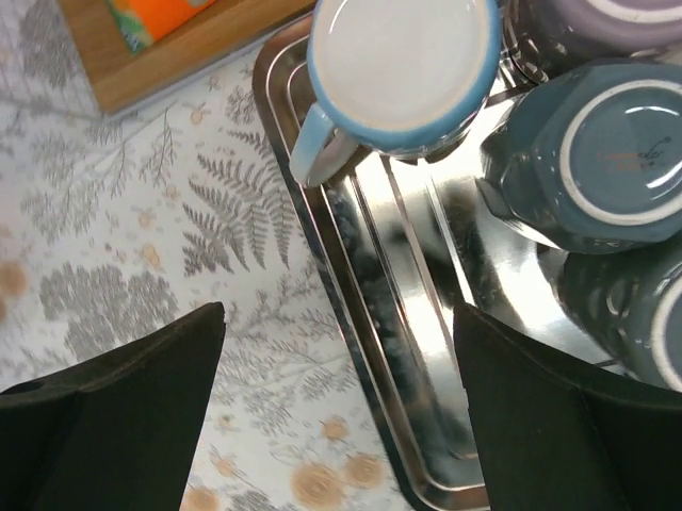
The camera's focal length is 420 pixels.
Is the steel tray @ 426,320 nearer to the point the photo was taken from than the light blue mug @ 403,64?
Nope.

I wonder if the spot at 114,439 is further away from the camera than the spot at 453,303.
Nope.

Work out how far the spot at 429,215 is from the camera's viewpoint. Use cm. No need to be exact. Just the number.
27

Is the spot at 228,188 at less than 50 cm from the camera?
Yep.

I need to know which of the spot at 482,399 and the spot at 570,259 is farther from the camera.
spot at 570,259

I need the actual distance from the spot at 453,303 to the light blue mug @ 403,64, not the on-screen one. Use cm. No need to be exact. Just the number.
16

